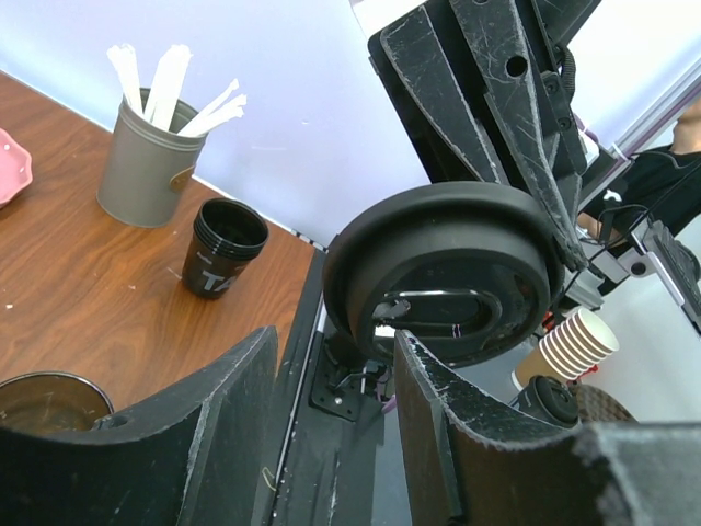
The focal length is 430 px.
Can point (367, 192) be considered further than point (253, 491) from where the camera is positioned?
Yes

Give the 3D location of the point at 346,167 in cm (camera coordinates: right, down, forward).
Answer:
(-2.0, -18.0, 77.4)

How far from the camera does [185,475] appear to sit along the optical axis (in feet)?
0.223

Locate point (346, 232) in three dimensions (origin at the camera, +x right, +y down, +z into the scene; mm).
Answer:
(-4, -11, 145)

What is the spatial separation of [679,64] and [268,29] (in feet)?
2.063

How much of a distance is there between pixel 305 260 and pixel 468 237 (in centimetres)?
63.6

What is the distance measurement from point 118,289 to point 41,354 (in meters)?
0.114

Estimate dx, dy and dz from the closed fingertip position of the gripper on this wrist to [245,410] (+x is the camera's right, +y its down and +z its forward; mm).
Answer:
(-20, 11, -42)

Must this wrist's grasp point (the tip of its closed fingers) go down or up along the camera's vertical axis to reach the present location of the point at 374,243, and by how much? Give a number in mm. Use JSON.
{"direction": "up", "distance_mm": 32}

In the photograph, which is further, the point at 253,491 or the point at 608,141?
the point at 608,141

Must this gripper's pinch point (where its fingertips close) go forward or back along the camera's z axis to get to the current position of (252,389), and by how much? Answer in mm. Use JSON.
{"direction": "back", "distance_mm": 36}

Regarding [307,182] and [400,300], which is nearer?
[400,300]

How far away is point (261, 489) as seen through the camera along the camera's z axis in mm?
438

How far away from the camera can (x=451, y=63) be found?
0.582 feet

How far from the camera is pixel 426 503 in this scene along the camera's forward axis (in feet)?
0.282

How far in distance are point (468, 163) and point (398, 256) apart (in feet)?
0.189

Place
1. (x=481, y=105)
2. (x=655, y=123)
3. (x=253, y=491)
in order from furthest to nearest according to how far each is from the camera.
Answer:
(x=655, y=123)
(x=481, y=105)
(x=253, y=491)

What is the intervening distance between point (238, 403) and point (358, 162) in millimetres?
703

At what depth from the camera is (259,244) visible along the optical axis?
51.7 centimetres

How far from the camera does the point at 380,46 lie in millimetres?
185

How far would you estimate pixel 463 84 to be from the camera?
17.6 centimetres

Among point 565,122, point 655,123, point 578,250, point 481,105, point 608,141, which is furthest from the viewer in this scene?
point 608,141

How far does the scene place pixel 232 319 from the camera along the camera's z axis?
1.870 ft

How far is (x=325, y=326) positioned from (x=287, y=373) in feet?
0.399

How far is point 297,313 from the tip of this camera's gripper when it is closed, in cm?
51.0

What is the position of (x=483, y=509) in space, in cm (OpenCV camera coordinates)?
(1.7, 3.3, 5.7)

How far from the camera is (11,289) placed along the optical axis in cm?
43.6
